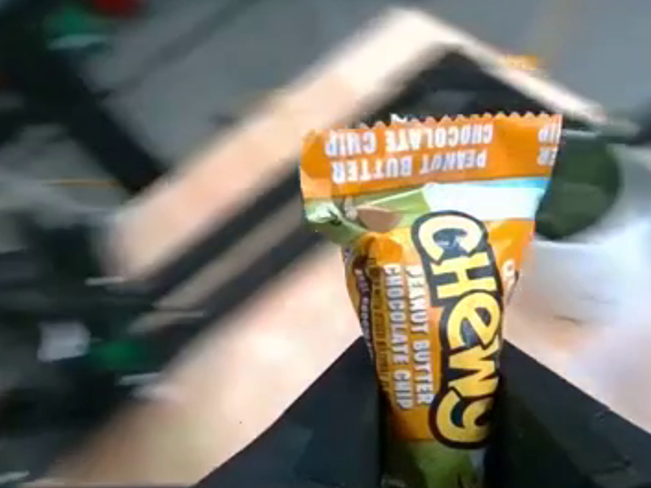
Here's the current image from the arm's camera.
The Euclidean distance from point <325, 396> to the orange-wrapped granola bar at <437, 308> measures 0.019 m.
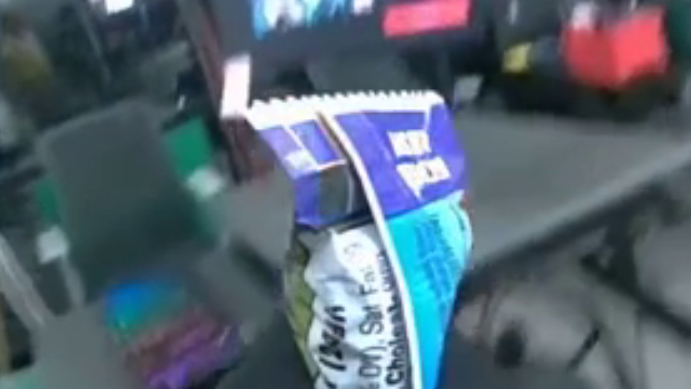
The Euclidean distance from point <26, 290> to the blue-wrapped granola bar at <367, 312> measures 3.306 m.
